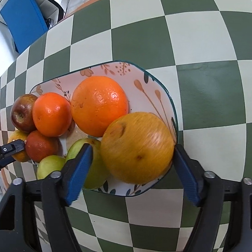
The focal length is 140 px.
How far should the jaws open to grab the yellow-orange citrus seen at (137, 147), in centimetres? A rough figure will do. 6 centimetres
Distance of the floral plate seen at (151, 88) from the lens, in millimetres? 143 millimetres
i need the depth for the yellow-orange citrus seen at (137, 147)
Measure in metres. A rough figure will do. 0.09 metres
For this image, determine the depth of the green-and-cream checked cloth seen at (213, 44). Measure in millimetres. 140 millimetres
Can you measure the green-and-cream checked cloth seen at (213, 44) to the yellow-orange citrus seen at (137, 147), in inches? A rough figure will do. 6 inches
